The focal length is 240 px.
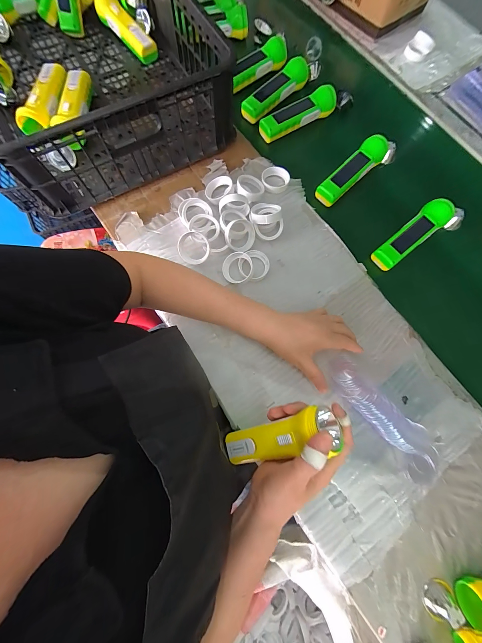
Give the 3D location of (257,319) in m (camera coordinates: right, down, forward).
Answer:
(0.023, -0.002, 0.337)

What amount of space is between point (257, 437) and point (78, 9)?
0.803 m

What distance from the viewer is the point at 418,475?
351mm

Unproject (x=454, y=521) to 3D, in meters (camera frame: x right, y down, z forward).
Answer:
(0.301, 0.281, 0.342)

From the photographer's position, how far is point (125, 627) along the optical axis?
14.3 centimetres

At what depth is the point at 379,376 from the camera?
38.4 cm

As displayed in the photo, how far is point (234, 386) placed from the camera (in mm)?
381

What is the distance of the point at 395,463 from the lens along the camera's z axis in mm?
357

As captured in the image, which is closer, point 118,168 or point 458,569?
point 458,569

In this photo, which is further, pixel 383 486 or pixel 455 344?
pixel 455 344

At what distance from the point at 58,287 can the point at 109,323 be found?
0.057 m

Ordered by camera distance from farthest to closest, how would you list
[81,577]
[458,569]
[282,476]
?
1. [458,569]
2. [282,476]
3. [81,577]

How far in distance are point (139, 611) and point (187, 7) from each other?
69.9 centimetres

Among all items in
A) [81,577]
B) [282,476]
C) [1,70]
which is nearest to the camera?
[81,577]

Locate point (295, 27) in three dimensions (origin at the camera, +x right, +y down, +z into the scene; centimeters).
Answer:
(13.3, -71.9, 59.5)

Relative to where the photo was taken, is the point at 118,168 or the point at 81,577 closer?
the point at 81,577

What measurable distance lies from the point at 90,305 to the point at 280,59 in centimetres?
61.2

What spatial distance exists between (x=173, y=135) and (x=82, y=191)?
0.201 metres

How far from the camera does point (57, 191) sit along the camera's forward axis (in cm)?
38.3

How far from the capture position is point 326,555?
1.090 feet

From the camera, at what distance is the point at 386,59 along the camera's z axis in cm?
51.1

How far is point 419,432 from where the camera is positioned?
0.362m

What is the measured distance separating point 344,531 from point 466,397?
271 mm
